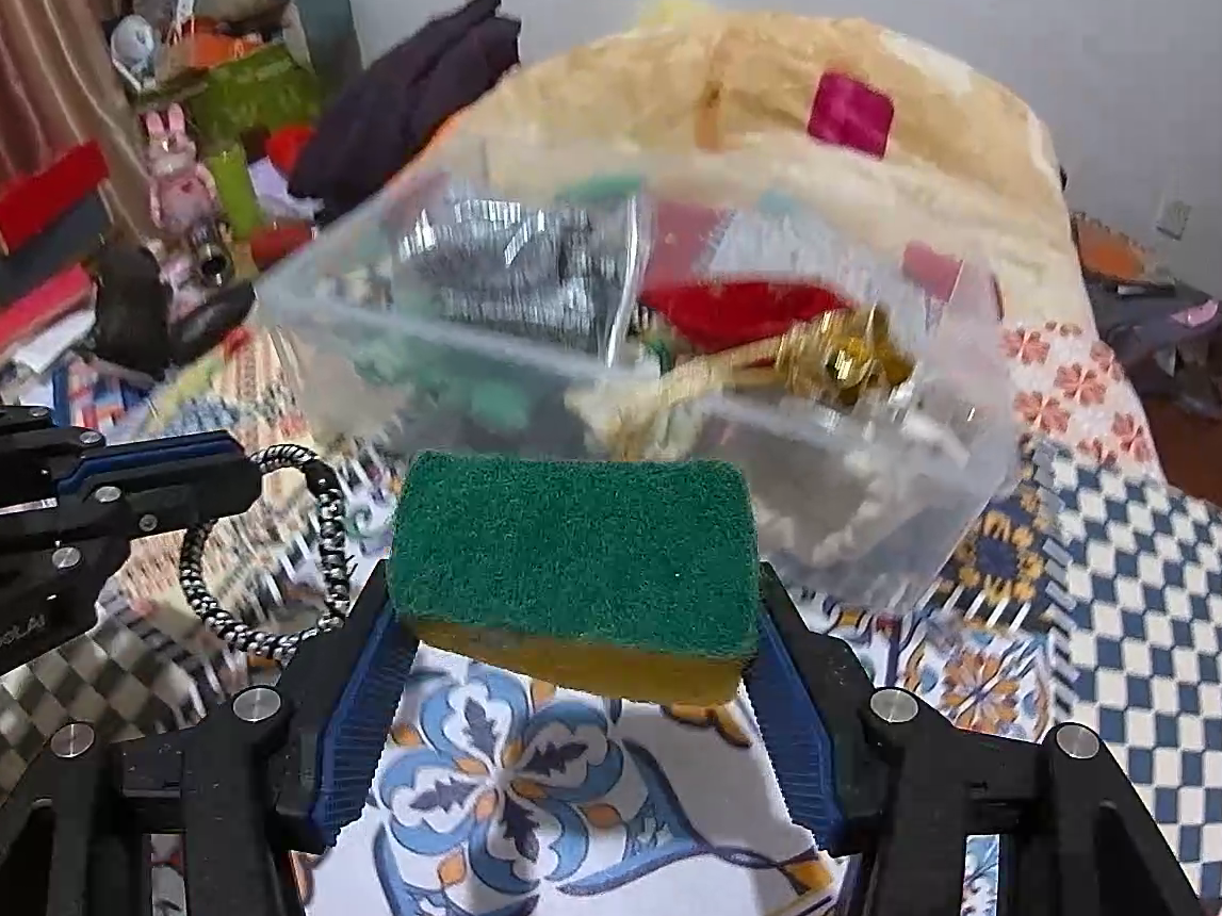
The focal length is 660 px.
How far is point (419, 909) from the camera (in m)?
0.140
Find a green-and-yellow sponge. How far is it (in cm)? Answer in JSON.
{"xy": [615, 578], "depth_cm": 10.0}
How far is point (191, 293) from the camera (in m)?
0.857
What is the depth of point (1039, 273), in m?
0.477
